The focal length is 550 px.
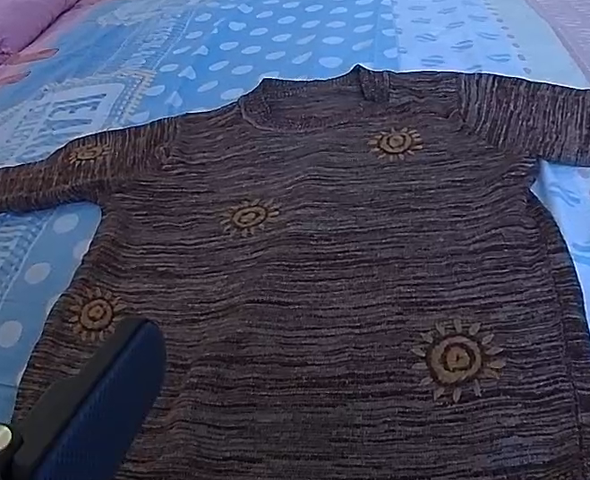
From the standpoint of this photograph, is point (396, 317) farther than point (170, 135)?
No

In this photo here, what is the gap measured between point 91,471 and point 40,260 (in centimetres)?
45.9

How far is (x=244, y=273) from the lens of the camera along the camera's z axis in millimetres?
417

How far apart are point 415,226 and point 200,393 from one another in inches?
8.05

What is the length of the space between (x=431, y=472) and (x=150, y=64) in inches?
29.33

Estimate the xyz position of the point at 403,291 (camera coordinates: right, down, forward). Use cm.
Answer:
(7.3, 3.6, 36.9)

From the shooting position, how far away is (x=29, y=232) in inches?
20.94

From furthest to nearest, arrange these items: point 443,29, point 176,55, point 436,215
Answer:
point 176,55
point 443,29
point 436,215

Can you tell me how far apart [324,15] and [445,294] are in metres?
0.650

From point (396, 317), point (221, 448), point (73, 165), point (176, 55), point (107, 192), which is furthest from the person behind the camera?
point (176, 55)

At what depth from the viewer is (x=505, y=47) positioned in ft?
2.082

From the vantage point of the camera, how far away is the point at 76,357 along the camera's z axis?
39.0cm

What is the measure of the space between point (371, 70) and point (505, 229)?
30.0 cm

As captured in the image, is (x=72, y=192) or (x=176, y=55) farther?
(x=176, y=55)

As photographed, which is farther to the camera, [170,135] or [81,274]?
[170,135]

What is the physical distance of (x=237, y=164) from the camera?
551 mm

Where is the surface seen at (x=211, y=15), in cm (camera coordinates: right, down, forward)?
(-16.9, -41.6, 97.4)

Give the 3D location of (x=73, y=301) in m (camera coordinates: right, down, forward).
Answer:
(-0.185, 0.055, 0.432)

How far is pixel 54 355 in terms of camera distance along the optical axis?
0.393 m

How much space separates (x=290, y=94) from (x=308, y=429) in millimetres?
427

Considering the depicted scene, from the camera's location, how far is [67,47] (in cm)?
103.4

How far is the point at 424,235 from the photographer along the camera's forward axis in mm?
407

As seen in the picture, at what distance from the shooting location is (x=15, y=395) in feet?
1.227
